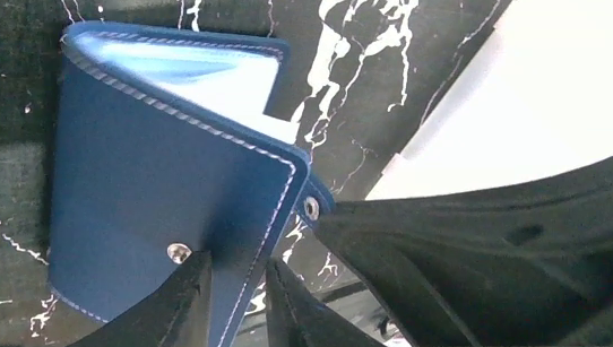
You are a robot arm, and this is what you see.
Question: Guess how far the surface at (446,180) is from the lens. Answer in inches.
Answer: Roughly 10.3in.

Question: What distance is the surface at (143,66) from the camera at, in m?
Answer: 0.148m from the camera.

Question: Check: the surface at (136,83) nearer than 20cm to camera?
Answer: yes

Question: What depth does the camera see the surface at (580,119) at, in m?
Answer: I'd say 0.222m.

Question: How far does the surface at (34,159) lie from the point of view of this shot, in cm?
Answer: The surface at (34,159) sits about 15.1cm away.

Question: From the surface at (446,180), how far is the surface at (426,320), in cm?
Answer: They're about 11.5cm apart.

